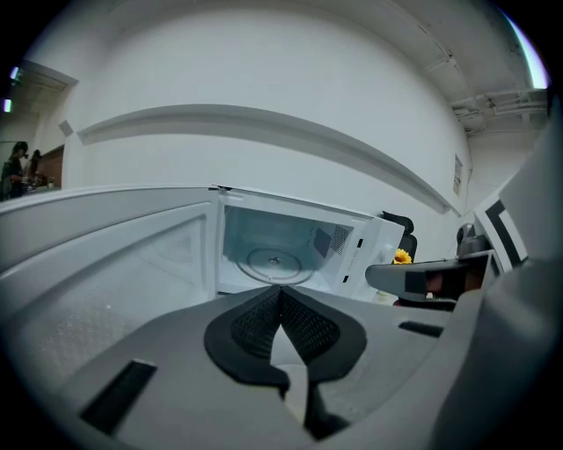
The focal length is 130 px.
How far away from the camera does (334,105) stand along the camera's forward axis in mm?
672

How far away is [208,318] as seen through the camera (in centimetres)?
5.7

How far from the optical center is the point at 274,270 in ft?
1.213

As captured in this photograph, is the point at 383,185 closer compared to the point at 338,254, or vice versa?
the point at 338,254

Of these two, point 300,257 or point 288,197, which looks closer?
point 288,197

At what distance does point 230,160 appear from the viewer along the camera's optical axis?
845 millimetres

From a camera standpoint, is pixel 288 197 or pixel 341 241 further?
pixel 341 241

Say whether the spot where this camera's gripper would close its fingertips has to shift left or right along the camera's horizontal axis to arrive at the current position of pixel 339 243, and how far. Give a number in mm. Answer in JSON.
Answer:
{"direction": "right", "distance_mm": 144}

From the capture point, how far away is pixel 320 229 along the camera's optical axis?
0.448m

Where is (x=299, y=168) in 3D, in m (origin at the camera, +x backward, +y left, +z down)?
(-0.914, -0.133, -0.399)

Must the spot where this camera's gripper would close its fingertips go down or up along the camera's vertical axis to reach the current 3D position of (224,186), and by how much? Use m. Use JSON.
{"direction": "up", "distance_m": 0.119}

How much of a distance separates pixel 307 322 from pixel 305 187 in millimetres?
952

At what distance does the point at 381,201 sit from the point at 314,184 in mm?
692

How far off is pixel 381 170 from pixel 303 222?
40.69 inches

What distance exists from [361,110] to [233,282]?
123.8cm

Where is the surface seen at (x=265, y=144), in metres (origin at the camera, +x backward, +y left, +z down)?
(-0.847, 0.111, -0.552)

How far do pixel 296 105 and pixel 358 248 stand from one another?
871 millimetres

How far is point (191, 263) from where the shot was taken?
17.4 cm

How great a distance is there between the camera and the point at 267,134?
829 millimetres

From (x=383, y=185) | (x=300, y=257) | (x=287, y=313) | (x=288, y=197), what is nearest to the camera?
(x=287, y=313)

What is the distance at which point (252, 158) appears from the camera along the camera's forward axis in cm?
86.1

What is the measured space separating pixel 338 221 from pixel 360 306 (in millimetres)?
223

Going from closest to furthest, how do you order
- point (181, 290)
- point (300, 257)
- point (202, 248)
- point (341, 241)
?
point (181, 290), point (202, 248), point (341, 241), point (300, 257)

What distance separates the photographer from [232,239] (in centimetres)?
45.3

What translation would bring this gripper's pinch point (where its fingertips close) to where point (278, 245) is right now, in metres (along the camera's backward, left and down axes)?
(-0.425, 0.019, 0.038)

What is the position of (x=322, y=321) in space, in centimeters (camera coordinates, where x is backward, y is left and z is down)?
(-6.3, -2.3, 5.6)

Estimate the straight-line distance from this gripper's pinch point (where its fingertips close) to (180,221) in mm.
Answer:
131
